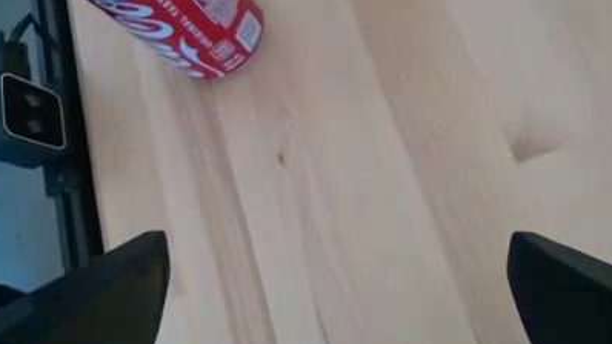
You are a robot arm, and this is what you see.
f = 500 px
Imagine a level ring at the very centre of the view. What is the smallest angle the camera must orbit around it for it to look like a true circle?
23 deg
